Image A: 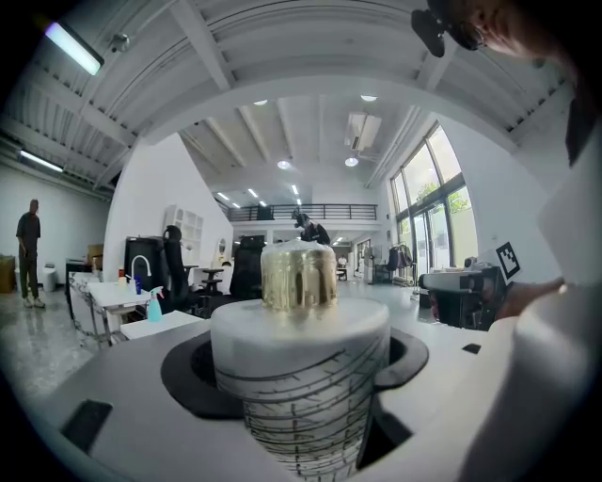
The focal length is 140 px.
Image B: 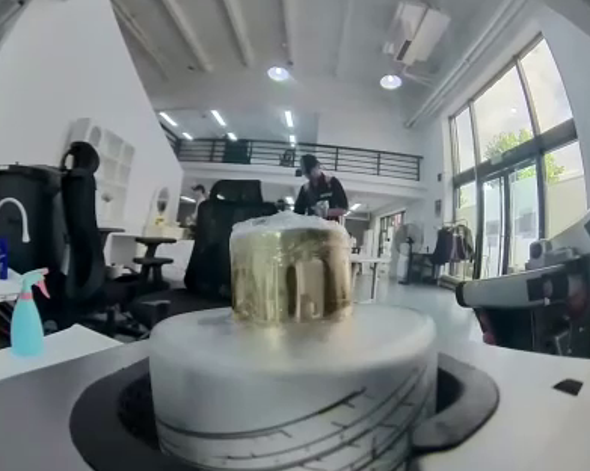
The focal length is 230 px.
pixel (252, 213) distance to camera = 134 centimeters
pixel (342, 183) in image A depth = 632 centimeters
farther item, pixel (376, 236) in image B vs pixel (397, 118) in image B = Pixel (376, 236) in image B
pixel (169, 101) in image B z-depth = 588 centimeters
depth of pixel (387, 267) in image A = 493 centimeters
